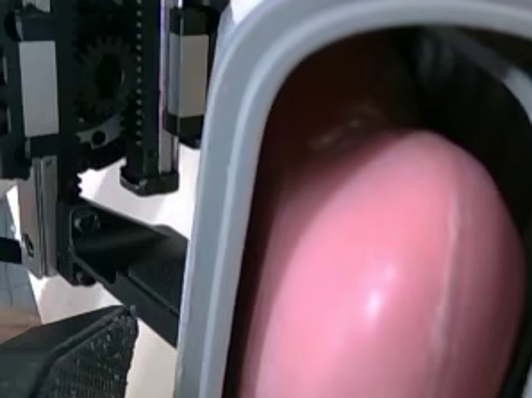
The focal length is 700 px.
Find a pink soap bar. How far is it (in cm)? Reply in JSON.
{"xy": [391, 295], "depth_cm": 5.7}
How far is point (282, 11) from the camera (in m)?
0.064
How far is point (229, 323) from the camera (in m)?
0.069
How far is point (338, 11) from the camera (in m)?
0.063
